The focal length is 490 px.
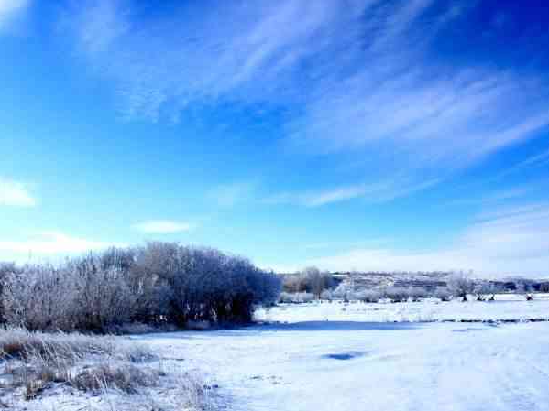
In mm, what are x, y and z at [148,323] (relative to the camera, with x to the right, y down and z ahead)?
(-5830, 5457, 22459)

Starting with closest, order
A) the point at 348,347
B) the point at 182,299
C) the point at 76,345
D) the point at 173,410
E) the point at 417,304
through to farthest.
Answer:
the point at 173,410, the point at 76,345, the point at 348,347, the point at 182,299, the point at 417,304

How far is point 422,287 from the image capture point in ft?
220

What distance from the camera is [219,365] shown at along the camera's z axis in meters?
10.3

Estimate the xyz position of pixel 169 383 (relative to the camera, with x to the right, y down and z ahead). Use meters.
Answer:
(-1.74, 2.93, 8.04)

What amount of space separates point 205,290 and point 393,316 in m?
11.1

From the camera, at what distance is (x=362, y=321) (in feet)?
78.5

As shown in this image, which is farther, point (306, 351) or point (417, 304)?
point (417, 304)

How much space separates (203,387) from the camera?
7530 mm

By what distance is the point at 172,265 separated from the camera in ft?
81.3

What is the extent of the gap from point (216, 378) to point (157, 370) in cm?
108

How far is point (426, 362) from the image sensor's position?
9.82 m

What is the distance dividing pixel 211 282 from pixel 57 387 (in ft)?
57.8

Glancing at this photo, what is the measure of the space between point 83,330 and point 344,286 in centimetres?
5431

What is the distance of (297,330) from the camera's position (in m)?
19.4

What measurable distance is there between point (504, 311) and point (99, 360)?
27104 mm

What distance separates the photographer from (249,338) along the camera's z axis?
1656 centimetres

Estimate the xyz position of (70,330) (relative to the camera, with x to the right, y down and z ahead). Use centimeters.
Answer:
(-773, 476, 1841)

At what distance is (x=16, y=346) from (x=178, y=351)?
3766mm

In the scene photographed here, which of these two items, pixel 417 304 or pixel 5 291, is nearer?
pixel 5 291

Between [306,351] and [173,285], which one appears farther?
[173,285]

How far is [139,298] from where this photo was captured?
72.8 ft

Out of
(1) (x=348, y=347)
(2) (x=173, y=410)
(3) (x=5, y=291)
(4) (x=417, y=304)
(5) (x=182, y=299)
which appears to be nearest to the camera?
(2) (x=173, y=410)
